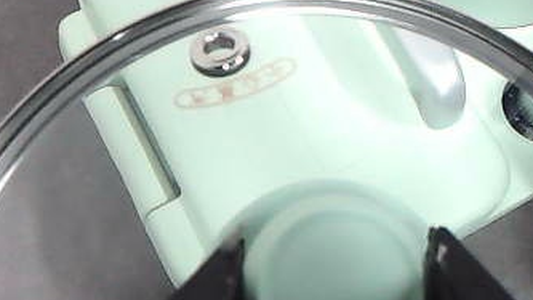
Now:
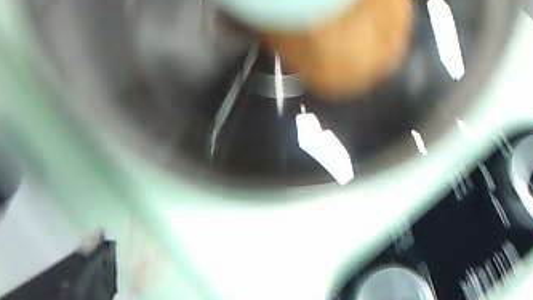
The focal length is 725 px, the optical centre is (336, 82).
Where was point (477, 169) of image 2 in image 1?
out of view
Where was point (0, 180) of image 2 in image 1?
out of view
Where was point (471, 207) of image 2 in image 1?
out of view
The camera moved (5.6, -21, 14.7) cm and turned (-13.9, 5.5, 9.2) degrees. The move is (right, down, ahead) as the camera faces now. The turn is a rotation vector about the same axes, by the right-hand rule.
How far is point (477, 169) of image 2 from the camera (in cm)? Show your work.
In image 1: out of view, so can't triangulate
Estimated depth: about 30.7 cm
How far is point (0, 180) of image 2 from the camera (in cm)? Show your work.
In image 1: out of view, so can't triangulate
Estimated depth: about 22.1 cm
